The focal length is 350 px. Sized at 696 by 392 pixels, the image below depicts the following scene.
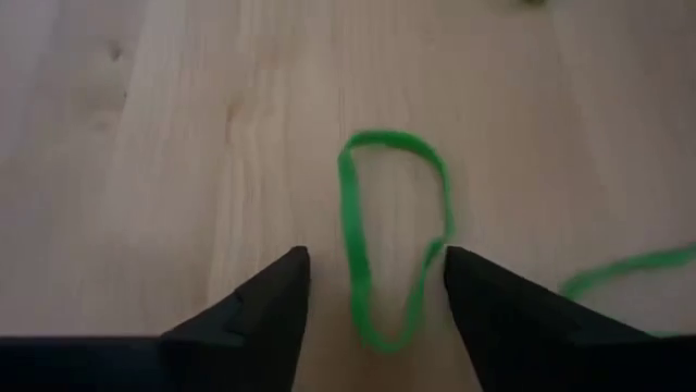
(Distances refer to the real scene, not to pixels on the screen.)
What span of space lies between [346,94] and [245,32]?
0.050 metres

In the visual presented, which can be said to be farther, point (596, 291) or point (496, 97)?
point (496, 97)

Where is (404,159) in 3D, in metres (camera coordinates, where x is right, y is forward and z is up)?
(0.017, 0.115, 0.013)

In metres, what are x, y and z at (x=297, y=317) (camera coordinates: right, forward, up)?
(-0.013, 0.089, -0.030)

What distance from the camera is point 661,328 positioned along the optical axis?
0.309 feet

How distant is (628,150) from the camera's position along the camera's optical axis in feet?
0.365

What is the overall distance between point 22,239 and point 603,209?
0.185 meters

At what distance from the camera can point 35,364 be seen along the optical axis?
35 millimetres

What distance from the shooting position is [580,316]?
0.064 metres

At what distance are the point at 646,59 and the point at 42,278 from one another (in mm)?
214

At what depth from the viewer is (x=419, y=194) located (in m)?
0.111

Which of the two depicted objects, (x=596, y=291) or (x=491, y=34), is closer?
(x=596, y=291)

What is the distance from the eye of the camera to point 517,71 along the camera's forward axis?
0.405 ft

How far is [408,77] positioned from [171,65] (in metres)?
0.090

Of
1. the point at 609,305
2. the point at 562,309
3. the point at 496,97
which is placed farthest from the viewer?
the point at 496,97

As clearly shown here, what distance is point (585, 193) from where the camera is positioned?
10.8 cm

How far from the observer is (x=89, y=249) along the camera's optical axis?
112mm
